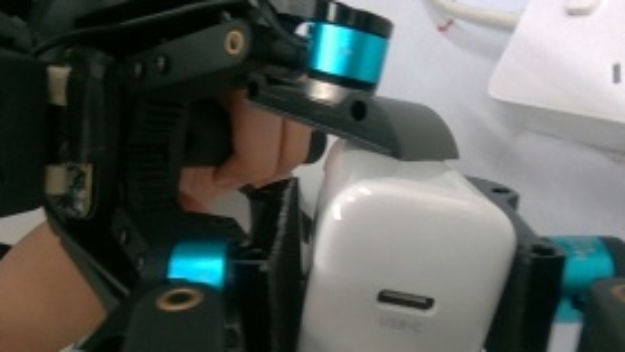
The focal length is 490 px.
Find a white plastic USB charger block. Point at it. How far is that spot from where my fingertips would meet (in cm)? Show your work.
Where the fingertips would meet: at (378, 272), depth ≈ 11.2 cm
White plastic USB charger block: at (415, 238), depth ≈ 6.8 cm
Ahead = object depth − fingertip depth = 6.8 − 11.2 = -4.4 cm
Right of the fingertips ≈ 0.2 cm
Down from the fingertips ≈ -0.7 cm
Distance = √(ahead² + right² + down²) = √((-4.4)² + 0.2² + (-0.7)²) = 4.5 cm
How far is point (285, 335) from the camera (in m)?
0.083
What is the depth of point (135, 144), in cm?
14.1
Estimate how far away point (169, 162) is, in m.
0.153
